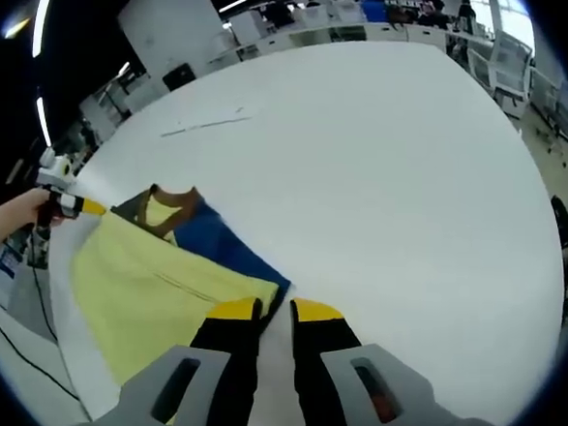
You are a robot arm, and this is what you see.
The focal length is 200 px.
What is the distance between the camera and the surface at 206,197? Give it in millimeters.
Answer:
214mm.
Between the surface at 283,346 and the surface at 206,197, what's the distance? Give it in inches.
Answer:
6.6in.
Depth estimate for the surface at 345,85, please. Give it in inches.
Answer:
11.3in.
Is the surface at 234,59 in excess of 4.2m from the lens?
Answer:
No.
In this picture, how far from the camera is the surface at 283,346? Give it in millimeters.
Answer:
108mm.
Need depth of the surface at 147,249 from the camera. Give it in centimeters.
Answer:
17.7cm.
